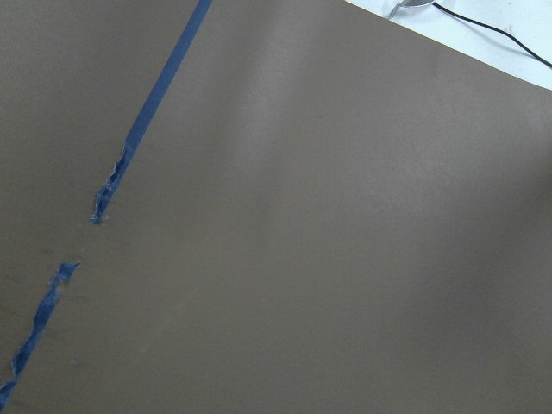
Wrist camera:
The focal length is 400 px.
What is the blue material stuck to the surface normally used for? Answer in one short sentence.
It is normally used for marking lines, masking areas or holding things in place.

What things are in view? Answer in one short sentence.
There are two pieces of blue tape on a flat grey-brown surface, with a black cable and part of a silvery object on a white area at the top right.

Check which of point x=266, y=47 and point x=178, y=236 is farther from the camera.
point x=266, y=47

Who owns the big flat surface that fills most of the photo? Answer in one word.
Unknown

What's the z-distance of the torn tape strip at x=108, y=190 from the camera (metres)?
0.275

